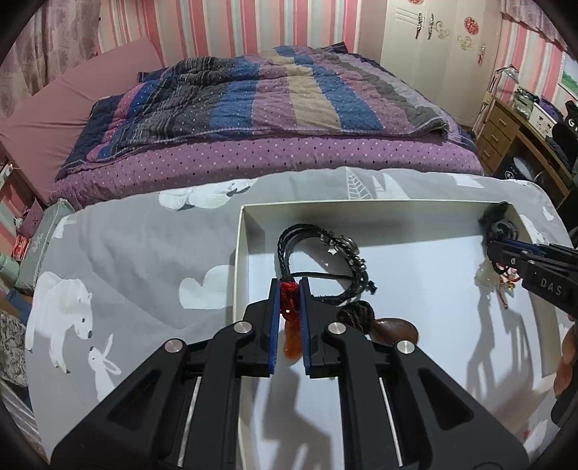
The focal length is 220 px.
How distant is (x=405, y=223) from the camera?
0.593 feet

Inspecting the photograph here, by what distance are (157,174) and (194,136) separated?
0.20m

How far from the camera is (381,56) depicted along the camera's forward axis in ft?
4.68

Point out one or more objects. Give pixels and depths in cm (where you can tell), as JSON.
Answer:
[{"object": "grey animal-print cloth", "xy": [144, 253], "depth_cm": 17.0}, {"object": "pale charm", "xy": [486, 277]}, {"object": "black braided bracelets", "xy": [324, 260]}, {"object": "orange charm", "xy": [291, 340], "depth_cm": 12.1}, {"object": "brown teardrop pendant", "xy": [394, 329], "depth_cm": 13.2}]

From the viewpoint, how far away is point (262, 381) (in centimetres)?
12.1

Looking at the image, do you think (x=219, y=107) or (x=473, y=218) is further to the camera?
(x=219, y=107)

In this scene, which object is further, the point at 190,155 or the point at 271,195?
the point at 190,155

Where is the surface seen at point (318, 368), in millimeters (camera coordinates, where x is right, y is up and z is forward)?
(9, -44, 61)

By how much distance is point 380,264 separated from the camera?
0.17m

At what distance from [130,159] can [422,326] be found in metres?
1.01

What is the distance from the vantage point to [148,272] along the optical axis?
0.525 ft

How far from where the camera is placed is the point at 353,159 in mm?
723

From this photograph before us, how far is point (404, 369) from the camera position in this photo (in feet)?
0.17

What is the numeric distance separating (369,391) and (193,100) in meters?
1.20

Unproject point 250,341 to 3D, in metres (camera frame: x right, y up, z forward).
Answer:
(-0.014, -0.039, 0.072)

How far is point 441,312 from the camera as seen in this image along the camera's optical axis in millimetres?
145

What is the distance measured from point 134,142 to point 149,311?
89.8cm

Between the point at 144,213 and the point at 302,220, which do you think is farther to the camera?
the point at 144,213
